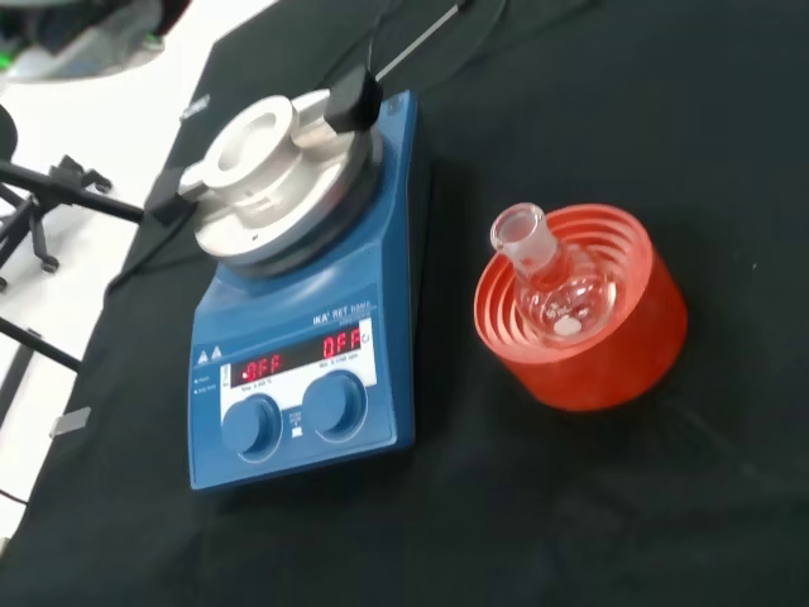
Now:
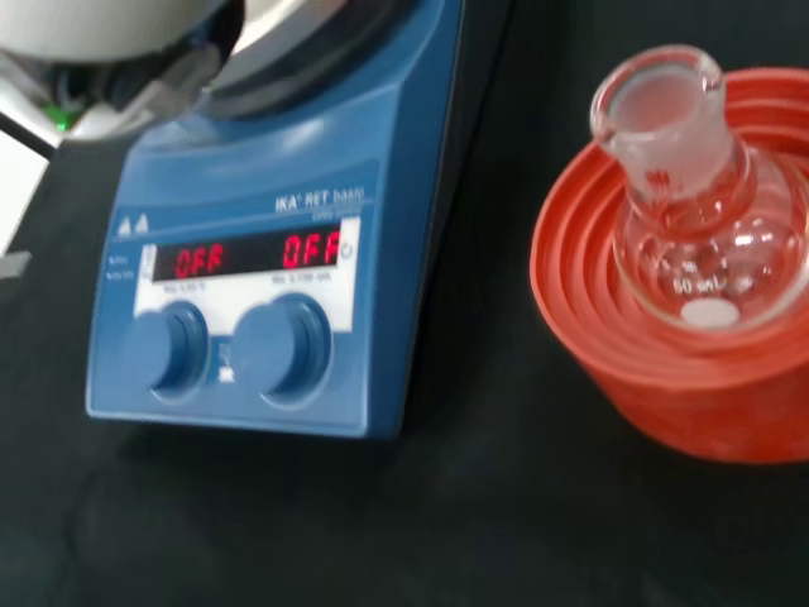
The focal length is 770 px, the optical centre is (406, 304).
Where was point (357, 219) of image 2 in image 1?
[368, 318]
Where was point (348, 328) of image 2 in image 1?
[374, 382]
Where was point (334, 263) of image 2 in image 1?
[358, 347]
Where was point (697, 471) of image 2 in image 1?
[582, 416]
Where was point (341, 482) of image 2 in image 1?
[382, 483]
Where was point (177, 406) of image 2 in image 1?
[264, 462]
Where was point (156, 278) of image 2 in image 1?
[233, 385]
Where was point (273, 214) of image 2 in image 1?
[312, 327]
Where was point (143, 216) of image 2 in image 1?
[216, 348]
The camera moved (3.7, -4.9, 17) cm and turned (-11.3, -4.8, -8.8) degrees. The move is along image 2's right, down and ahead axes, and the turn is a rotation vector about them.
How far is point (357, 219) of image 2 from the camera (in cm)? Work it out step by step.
Same point in image 1: (368, 318)
Lens distortion: small
Corrected for the turn = (368, 318) rotated by (11.3, 4.8, 8.8) degrees = (443, 164)
Shift in x = 443 - 357 = 86 px
Pixels from centre = 443 - 406 = 37 px
Depth = (focal length · move right - pixels from centre · move ahead) / shift = (770 · 3.7 - 37 · 17) / 86 = (2849 - 629) / 86 = 2220 / 86 = 25.8 cm
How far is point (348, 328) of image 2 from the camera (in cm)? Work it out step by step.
Same point in image 1: (374, 382)
Lens distortion: small
Corrected for the turn = (374, 382) rotated by (11.3, 4.8, 8.8) degrees = (439, 229)
Shift in y = 229 - 328 = -99 px
Pixels from centre = 229 - 304 = -75 px
Depth = (focal length · move down - pixels from centre · move ahead) / shift = (770 · (-4.9) - (-75) · 17) / (-99) = (-3773 - (-1275)) / (-99) = -2498 / (-99) = 25.2 cm
